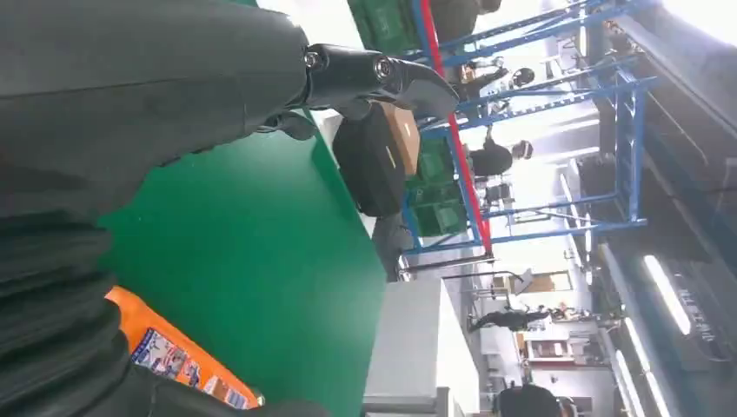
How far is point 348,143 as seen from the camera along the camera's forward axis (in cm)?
86.0

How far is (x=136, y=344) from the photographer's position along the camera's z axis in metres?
0.31

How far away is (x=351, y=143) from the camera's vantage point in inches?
33.80
